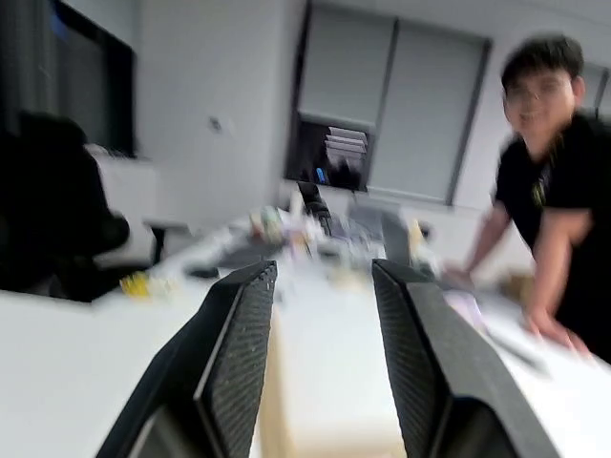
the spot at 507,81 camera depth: 86.2 cm
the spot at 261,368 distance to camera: 8.0 cm
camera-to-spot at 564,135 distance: 80.5 cm
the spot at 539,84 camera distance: 78.3 cm
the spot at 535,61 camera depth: 77.8 cm
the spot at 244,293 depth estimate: 7.2 cm
